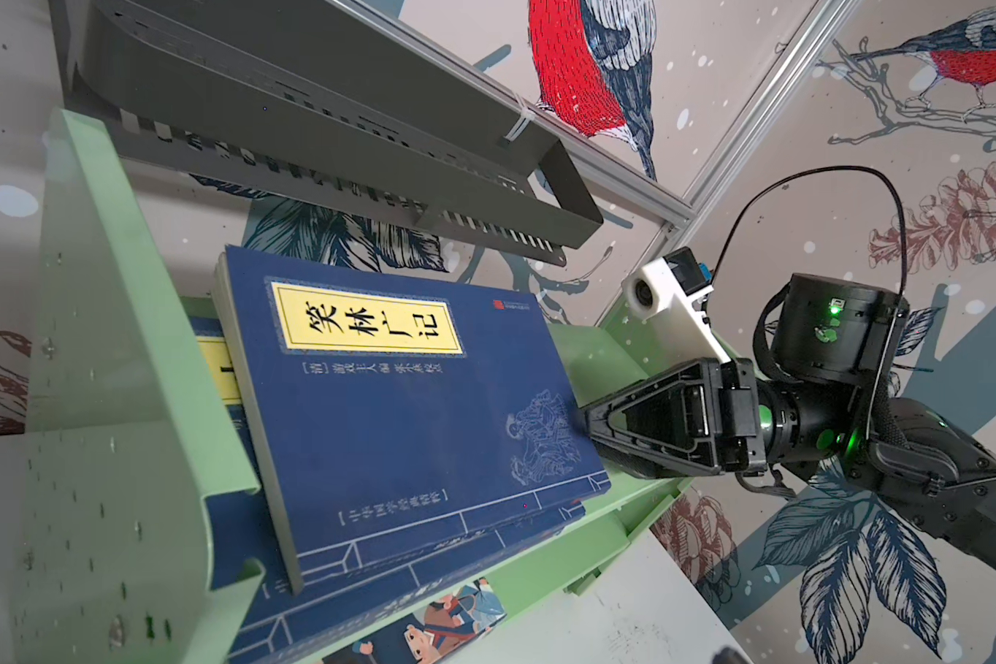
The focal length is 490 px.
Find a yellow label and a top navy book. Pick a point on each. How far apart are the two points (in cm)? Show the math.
Yellow label: at (326, 319), depth ≈ 21.9 cm
Top navy book: at (404, 383), depth ≈ 22.8 cm
Offset across the image ≈ 4.2 cm
Depth offset = 22.8 - 21.9 = 0.9 cm
Distance = √(offset across the image² + depth offset²) = √(4.2² + 0.9²) = 4.3 cm
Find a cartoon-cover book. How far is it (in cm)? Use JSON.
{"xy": [423, 635], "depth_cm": 34.0}
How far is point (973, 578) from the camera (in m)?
0.630
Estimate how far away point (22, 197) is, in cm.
35.6
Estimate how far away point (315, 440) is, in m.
0.188
